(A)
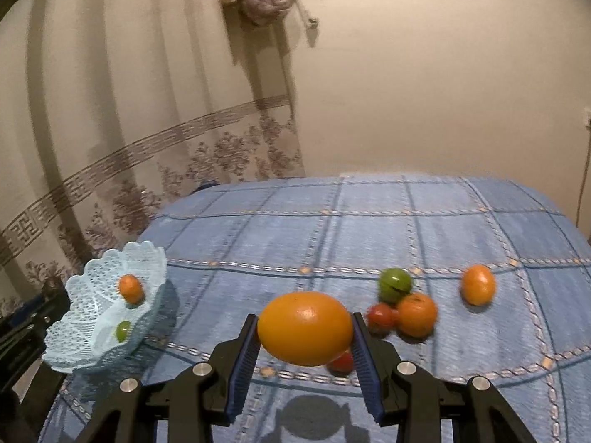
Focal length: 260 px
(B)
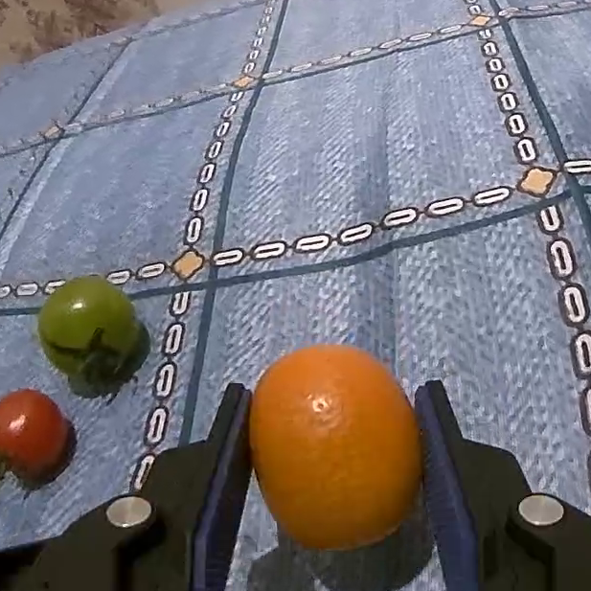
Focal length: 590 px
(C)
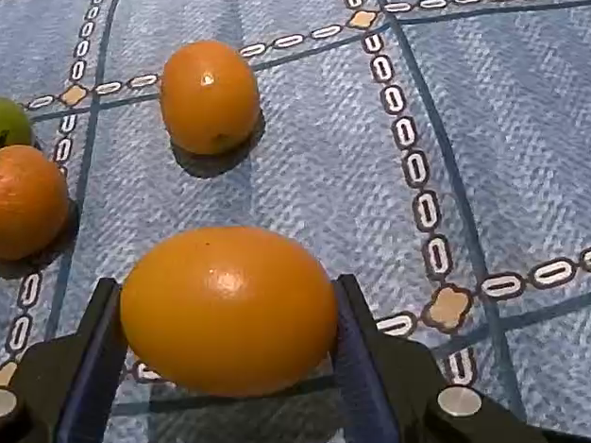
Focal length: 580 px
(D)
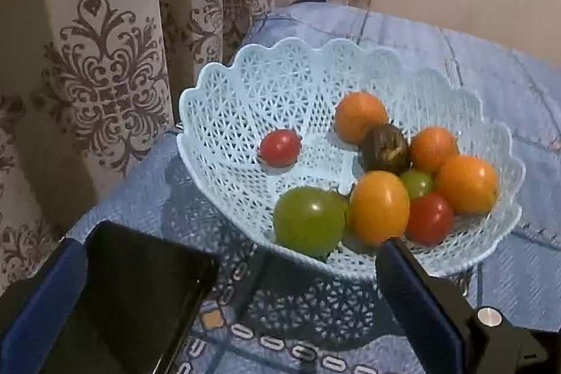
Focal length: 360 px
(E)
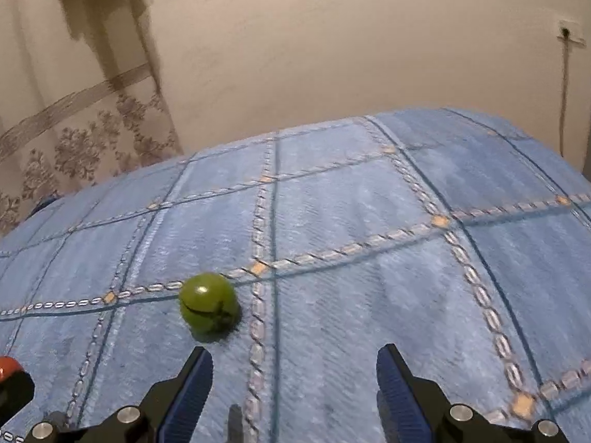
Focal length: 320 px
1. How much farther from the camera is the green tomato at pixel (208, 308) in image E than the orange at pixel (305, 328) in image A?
0.064m
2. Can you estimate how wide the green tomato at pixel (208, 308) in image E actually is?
approx. 0.033m
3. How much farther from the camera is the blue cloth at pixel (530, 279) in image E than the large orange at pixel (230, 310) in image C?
0.046m
